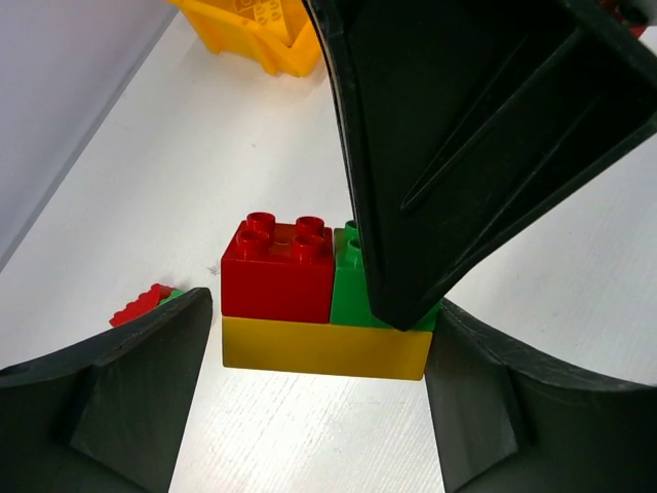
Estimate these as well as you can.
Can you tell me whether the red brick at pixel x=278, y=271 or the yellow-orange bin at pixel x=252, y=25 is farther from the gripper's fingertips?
the yellow-orange bin

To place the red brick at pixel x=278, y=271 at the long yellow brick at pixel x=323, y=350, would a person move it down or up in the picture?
down

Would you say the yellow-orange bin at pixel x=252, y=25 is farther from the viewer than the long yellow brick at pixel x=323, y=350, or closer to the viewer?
farther

